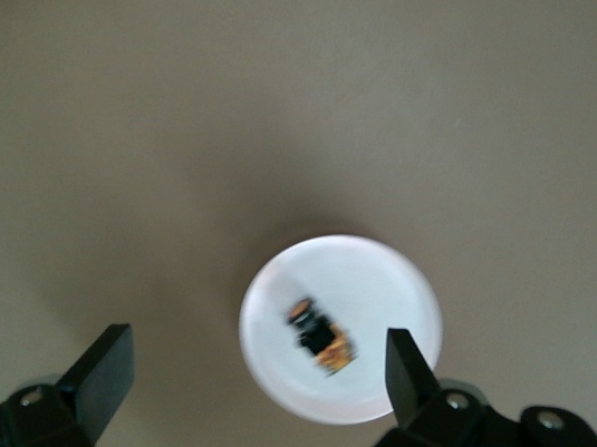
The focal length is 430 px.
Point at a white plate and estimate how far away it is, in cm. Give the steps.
Position in the image: (369, 290)
Edge pixels: (270, 396), (405, 258)
Apparent span = sqrt((405 - 270)^2 + (396 - 258)^2) = 193 px
True span: about 18.5 cm
Depth = focal length * true span / apparent span = 430 * 18.5 / 193 = 41.2 cm
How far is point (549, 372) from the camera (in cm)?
40.1
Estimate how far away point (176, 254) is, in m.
0.428
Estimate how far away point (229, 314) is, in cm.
42.8
